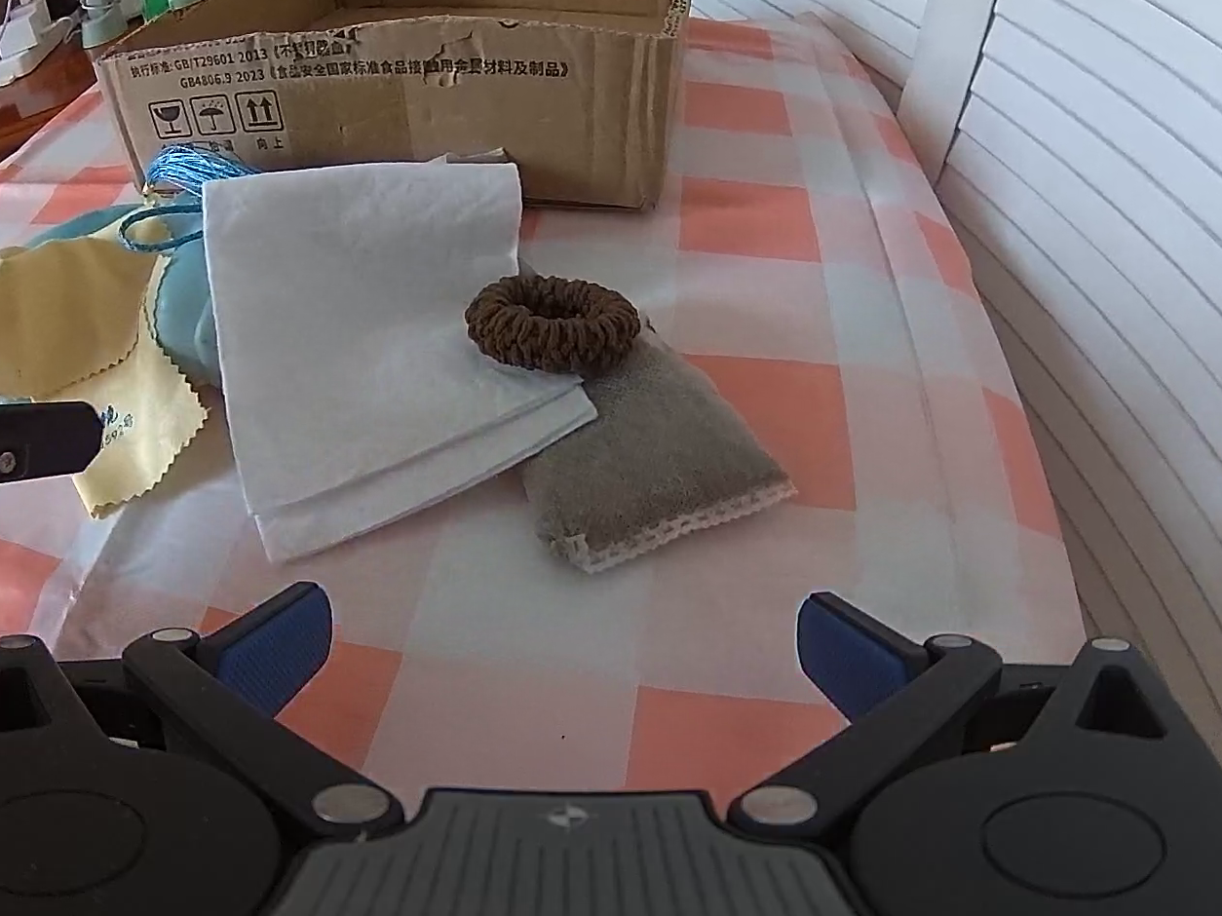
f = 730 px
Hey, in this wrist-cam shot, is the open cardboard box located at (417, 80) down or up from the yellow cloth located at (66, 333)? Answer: up
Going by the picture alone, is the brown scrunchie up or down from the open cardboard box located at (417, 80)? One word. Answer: down
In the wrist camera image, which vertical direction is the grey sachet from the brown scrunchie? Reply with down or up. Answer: down
